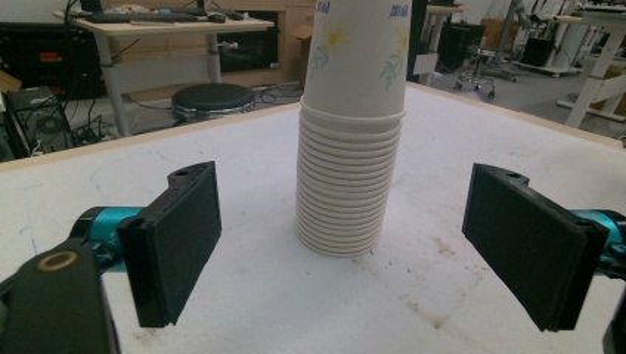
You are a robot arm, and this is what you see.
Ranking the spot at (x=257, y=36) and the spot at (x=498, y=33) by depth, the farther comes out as the spot at (x=498, y=33).
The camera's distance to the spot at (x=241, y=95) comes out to 124cm.
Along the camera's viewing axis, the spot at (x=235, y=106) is 116cm out.
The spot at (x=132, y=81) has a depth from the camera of 160cm.
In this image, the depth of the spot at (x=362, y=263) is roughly 24cm.
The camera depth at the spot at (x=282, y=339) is 18cm.
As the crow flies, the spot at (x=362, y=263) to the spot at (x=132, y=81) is 175cm.
